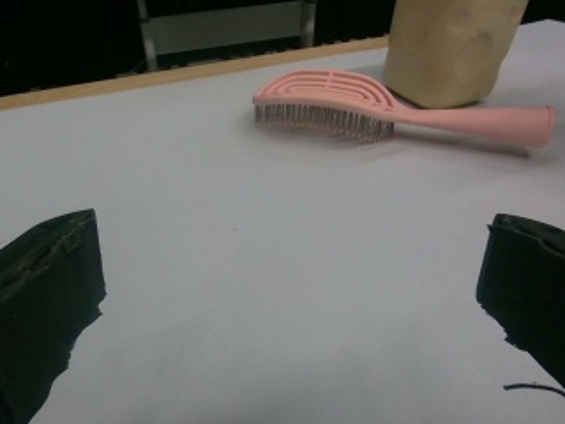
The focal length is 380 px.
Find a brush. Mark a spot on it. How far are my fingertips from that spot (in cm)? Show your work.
Where the fingertips would meet: pixel (286, 237), depth ≈ 11.4 cm
Brush: pixel (338, 101), depth ≈ 30.1 cm
Ahead = object depth - fingertip depth = 30.1 - 11.4 = 18.7 cm
Right of the fingertips ≈ 5.6 cm
Down from the fingertips ≈ -9.5 cm
Distance = √(ahead² + right² + down²) = √(18.7² + 5.6² + (-9.5)²) = 21.7 cm
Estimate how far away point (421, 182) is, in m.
0.268
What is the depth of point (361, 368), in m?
0.165
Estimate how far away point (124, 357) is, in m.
0.171
